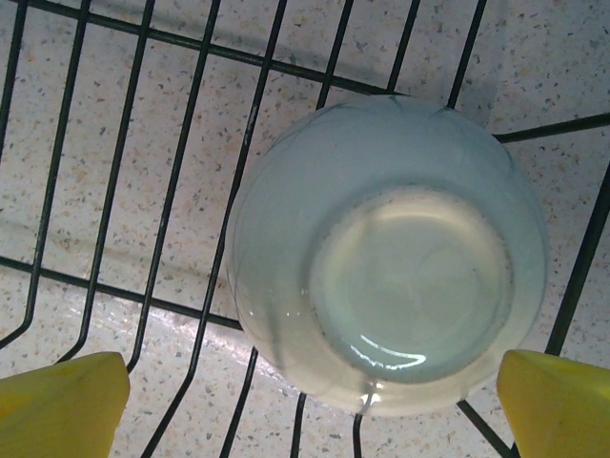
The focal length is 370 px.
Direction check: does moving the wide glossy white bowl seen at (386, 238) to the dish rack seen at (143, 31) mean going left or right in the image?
left

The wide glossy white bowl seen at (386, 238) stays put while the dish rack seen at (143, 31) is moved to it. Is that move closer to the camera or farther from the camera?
closer

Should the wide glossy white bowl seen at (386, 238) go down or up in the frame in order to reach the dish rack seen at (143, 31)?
up

